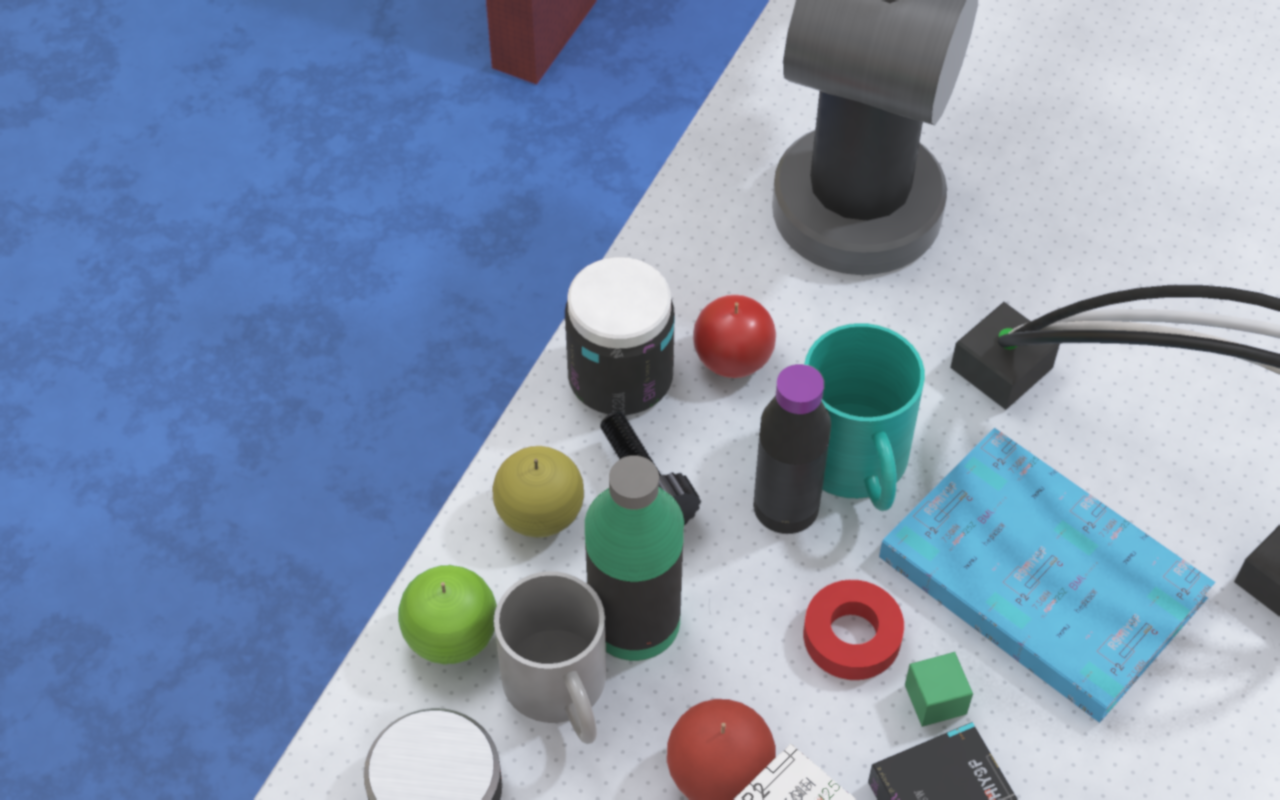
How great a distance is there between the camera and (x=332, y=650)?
81.53 inches

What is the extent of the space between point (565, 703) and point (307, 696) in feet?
2.727

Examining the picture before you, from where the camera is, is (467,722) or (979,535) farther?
(979,535)

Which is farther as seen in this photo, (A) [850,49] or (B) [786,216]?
(B) [786,216]

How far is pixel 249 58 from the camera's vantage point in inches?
100.83

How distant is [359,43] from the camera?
2.577 meters

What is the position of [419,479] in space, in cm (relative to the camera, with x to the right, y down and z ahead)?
(-24.3, 8.8, 219.2)

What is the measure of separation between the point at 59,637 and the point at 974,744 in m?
1.165

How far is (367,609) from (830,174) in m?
0.858

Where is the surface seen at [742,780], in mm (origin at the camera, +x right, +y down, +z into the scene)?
(63, 232, 1214)

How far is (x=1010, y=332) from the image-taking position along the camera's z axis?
141.4 centimetres

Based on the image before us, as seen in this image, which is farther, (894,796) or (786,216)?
(786,216)

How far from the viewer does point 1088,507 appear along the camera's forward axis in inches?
53.51

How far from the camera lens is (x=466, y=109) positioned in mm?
2510

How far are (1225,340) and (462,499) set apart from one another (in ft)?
1.717

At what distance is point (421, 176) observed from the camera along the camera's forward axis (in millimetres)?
2446

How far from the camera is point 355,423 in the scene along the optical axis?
2.235 meters
